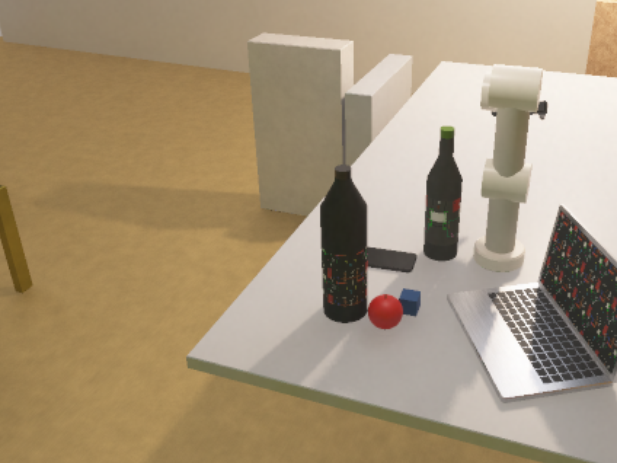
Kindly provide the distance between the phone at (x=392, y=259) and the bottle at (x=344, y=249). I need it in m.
0.28 m

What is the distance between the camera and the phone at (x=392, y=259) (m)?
1.50 m

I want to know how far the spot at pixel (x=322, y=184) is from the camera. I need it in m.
2.89 m

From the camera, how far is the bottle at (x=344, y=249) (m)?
1.25 m

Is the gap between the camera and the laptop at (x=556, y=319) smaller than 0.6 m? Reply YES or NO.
NO

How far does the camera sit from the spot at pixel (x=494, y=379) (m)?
1.16 m

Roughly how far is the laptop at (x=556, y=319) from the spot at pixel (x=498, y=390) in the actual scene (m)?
0.24 m

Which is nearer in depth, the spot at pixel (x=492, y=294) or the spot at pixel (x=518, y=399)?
The spot at pixel (x=518, y=399)

